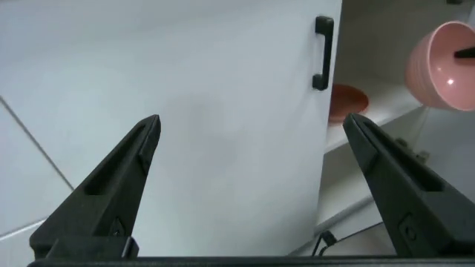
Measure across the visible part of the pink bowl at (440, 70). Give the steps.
Physical span: about 14.0 cm
Opposite edges: (440, 26), (440, 107)
Span in pixels = 107 - 26 = 81 px
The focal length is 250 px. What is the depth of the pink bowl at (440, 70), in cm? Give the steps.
Distance from the camera = focal length * physical span / span in pixels = 250 * 14.0 / 81 = 43.2 cm
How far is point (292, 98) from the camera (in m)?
0.360
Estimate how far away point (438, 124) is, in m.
0.641
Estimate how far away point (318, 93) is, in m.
0.383
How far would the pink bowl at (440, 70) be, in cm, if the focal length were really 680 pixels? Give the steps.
Distance from the camera = focal length * physical span / span in pixels = 680 * 14.0 / 81 = 117.5 cm
